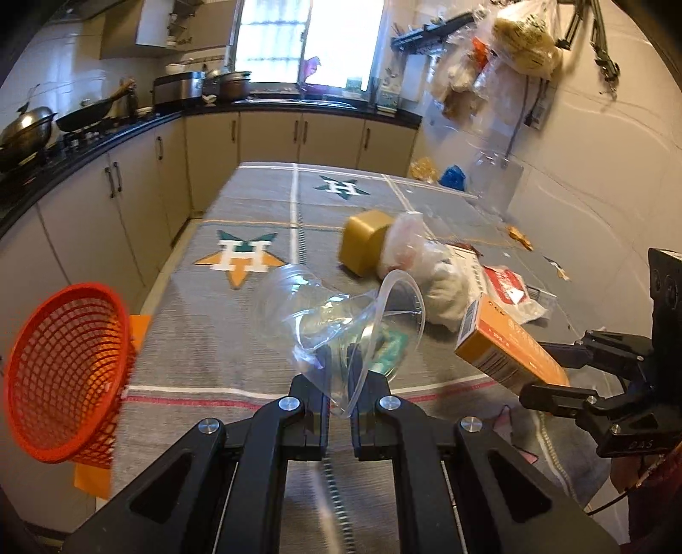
Depth difference? the spot at pixel (209, 142) vs. the spot at pixel (307, 462). Use millimeters. Write numbers in words.
One thousand one hundred twenty-eight millimetres

How much distance separates the camera from the spot at pixel (215, 139) in millimeters? Write numbers in words.
One thousand two hundred sixty-three millimetres

For the spot at pixel (389, 117) and the spot at pixel (337, 201), how much farther from the camera is the first in millimeters? Write numbers in words.
Nine hundred eight millimetres

Which is nearer to us in this shot, the spot at pixel (246, 376) or the spot at pixel (376, 264)?
The spot at pixel (246, 376)

Estimate the distance that separates the spot at pixel (246, 376) and the spot at pixel (389, 117). Use millimeters. Write numbers in words.
One thousand six hundred twenty-six millimetres

